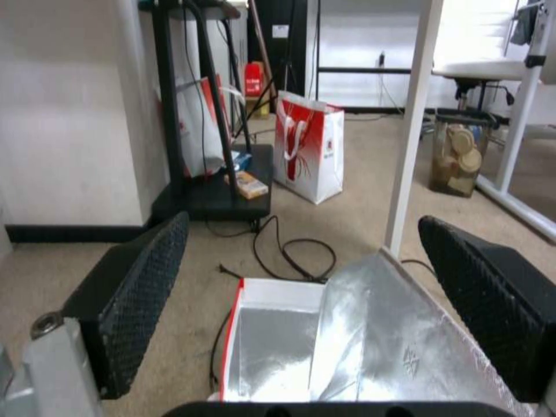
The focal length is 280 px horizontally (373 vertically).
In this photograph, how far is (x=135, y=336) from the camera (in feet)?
0.26

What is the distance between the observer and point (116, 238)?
94.1 centimetres

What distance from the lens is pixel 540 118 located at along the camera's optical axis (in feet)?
3.84

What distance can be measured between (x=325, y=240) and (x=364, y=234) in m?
0.15

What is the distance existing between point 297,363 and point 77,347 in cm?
32.4

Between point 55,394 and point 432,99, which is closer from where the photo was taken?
point 55,394

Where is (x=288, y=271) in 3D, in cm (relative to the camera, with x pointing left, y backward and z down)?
(-2.7, -85.9, 14.2)

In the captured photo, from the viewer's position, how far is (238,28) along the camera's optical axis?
2.27 metres

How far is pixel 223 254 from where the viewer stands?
0.92m

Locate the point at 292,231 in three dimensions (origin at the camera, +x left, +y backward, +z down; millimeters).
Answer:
(-47, -1043, 61)

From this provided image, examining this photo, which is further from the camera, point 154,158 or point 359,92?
point 359,92

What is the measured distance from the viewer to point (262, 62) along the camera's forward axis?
2.65 metres

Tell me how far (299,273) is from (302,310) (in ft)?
1.78

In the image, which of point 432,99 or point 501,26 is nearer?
point 501,26

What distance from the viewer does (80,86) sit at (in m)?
0.80

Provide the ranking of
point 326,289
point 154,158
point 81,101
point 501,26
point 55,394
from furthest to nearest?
point 501,26, point 154,158, point 81,101, point 326,289, point 55,394

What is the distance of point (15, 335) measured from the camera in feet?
2.13

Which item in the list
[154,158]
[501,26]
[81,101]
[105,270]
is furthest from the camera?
[501,26]

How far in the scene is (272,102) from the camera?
8.906 ft

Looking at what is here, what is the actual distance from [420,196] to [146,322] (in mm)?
1405

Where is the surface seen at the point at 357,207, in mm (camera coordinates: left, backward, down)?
(-331, -1211, -5)

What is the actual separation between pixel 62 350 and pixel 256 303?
0.26 meters

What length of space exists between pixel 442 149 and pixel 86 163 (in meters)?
1.46
